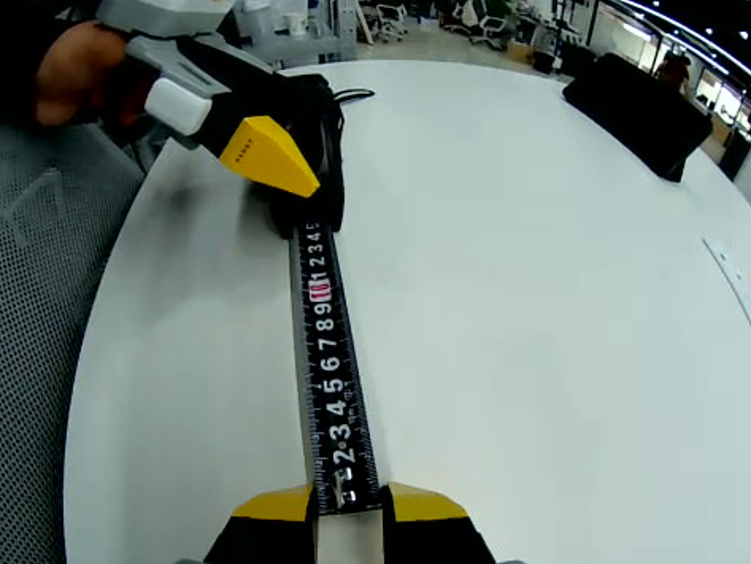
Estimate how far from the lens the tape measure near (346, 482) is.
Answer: Along the camera's viewing axis, the tape measure near (346, 482) is 4.5 in out.
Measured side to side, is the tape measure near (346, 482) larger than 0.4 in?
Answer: Yes
